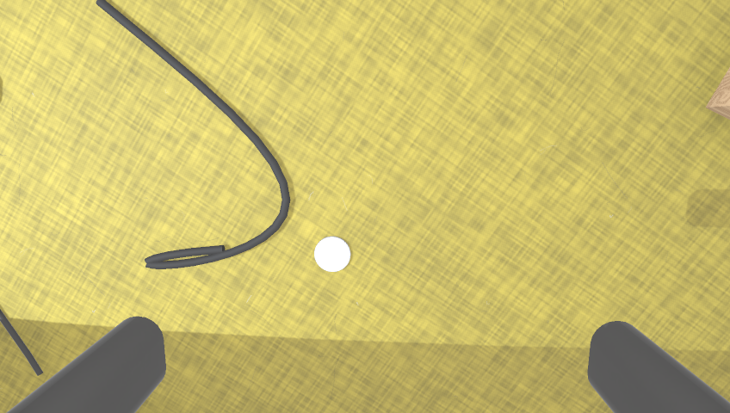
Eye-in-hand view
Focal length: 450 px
**Question:** dist pixel 380,33 to pixel 43,292? Give it in mm.
**Answer:** 300

**Question:** How far away from the viewer does the coin at 332,254 sit? Give it in mm.
**Answer:** 309

**Question:** Find the depth of pixel 43,292. Give it in mm.
**Answer:** 325

**Question:** From the viewpoint of this shot, is pixel 279,263 under 200mm away?
**Answer:** no

